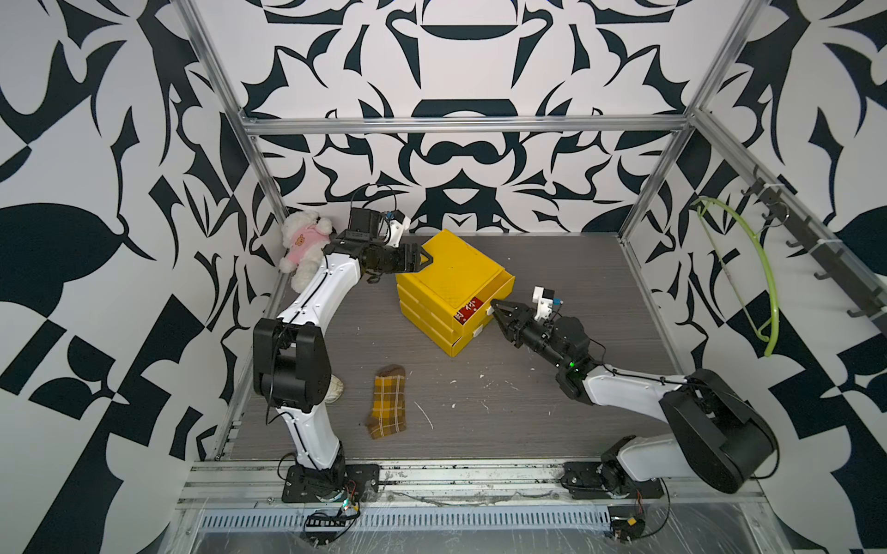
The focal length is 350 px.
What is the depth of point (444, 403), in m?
0.868
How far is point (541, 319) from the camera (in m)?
0.786
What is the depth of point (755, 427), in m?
0.454
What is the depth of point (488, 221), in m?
1.231
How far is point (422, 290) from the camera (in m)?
0.816
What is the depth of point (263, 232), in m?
1.085
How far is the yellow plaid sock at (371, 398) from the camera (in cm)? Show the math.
True size ≈ 13.1 cm
Endpoints: (367, 425), (375, 370)
Size in the image = √((375 − 367)² + (425 − 370)²) = 56 px
Distance = focal length × true size ÷ size in the image = 350 × 13.1 ÷ 56 = 81.9 cm
